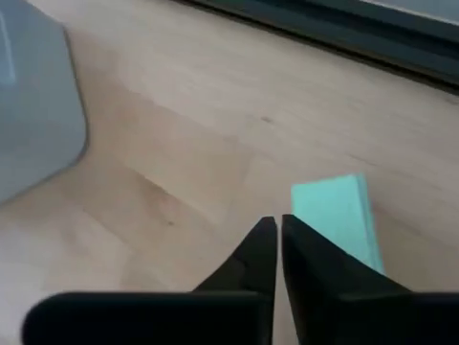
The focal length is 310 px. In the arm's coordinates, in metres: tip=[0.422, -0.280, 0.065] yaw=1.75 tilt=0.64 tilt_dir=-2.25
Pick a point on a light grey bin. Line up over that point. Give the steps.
Light grey bin: at (11, 120)
Where the gripper would land: (316, 220)
Error right in the picture ≈ -0.155 m
Error up in the picture ≈ 0.055 m
Picture right, in the arm's axes = (cos(yaw), sin(yaw)) = (cos(1.75), sin(1.75)) = (-0.178, 0.984)
Picture up, in the arm's axes = (-sin(yaw), cos(yaw)) = (-0.984, -0.178)
Move = error right * picture right + error up * picture up = -0.155 * (-0.178, 0.984) + 0.055 * (-0.984, -0.178) = (-0.027, -0.162) m
Target = tip + move = (0.422, -0.280) + (-0.027, -0.162) = (0.395, -0.442) m
Length of the move = sqrt((-0.027)^2 + (-0.162)^2) = 0.164 m
Lined up before moving (within 0.02 m)? 0.164 >= 0.02, so no
